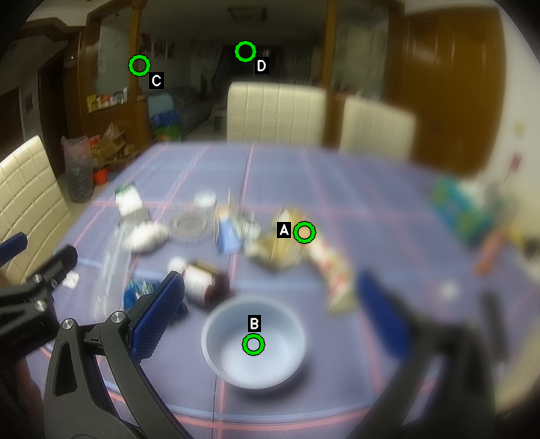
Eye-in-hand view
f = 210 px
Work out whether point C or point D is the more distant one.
point D
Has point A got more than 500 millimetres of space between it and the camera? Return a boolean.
false
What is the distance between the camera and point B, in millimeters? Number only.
172
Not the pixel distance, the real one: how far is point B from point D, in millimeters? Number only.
6348
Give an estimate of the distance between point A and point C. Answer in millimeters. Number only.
4095
